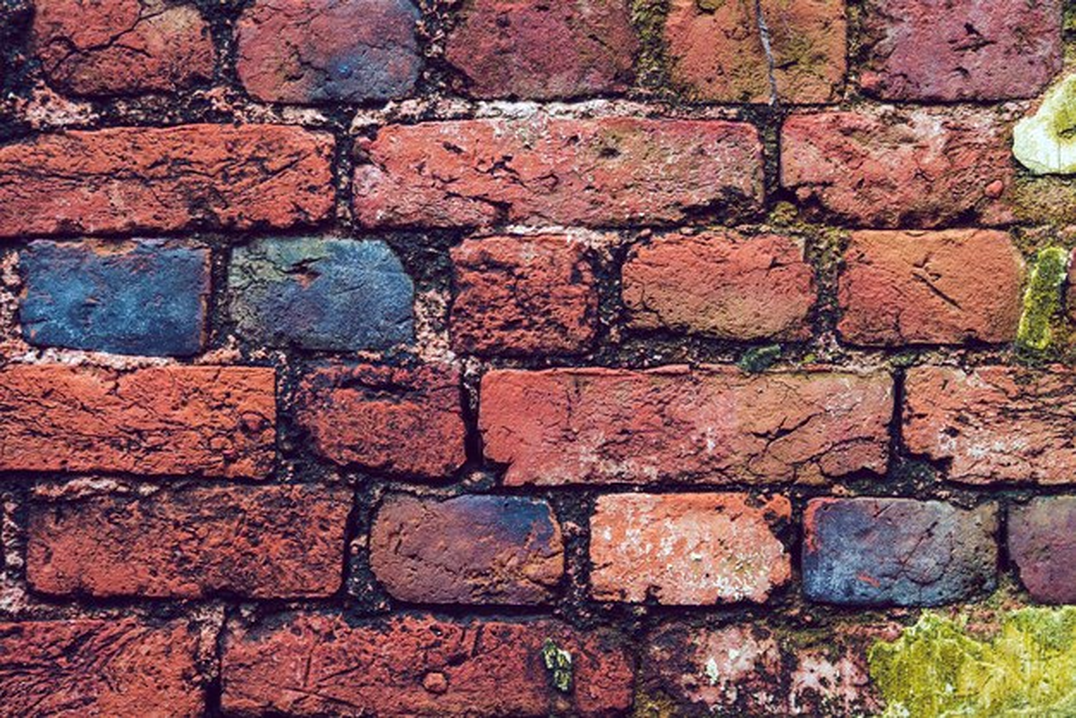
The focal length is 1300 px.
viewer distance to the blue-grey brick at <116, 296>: 71.7 cm
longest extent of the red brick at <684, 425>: 22.2 cm
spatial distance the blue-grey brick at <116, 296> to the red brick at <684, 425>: 32.1 cm
